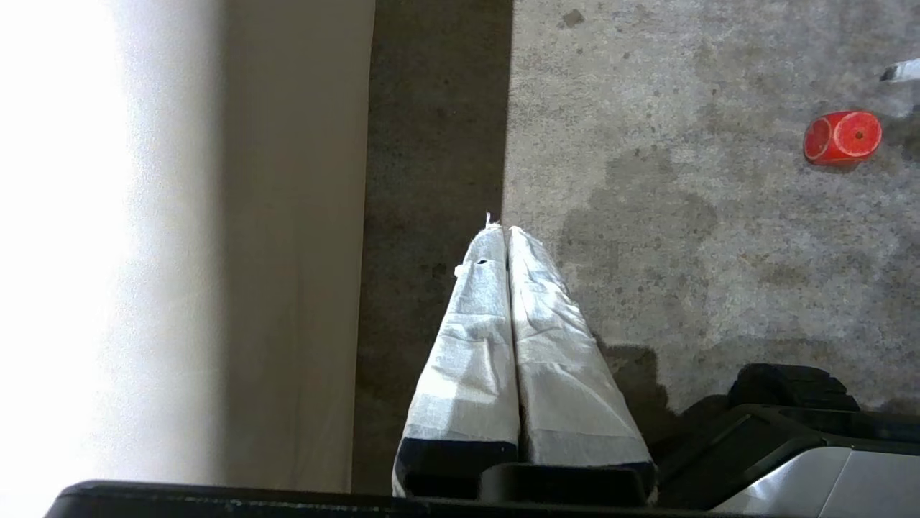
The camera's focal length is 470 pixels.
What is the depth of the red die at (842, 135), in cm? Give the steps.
Actual size ≈ 5.7 cm
Edges: (842, 111), (842, 165)
Apparent size = 165 - 111 = 54 px
Depth = focal length × actual size / apparent size = 470 × 5.7 / 54 = 49.6 cm
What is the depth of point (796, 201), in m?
0.54
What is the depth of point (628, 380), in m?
0.57
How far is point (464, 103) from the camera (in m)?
0.55
